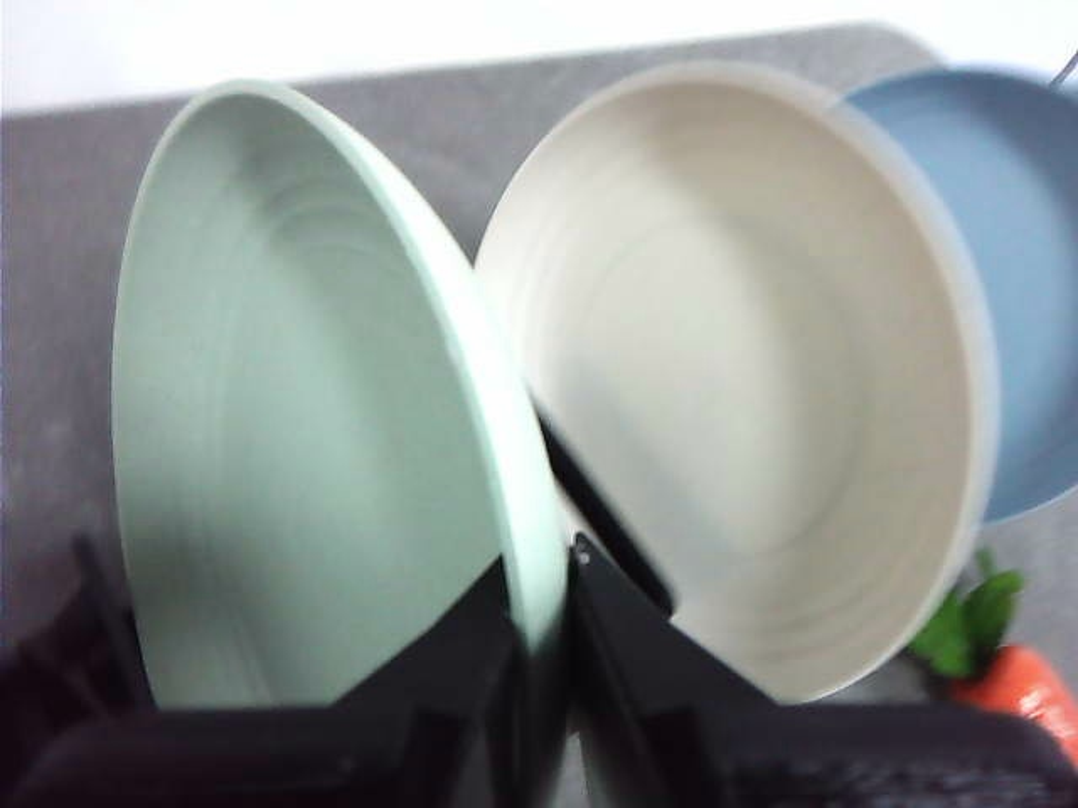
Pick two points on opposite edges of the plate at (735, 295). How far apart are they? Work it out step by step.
Physical size: about 17.6 cm
Opposite edges: (608, 91), (929, 611)
Size in the image = sqrt((929 - 608)^2 + (611 - 91)^2) = 611 px
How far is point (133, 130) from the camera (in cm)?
44.3
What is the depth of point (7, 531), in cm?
29.1
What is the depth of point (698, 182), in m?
0.242
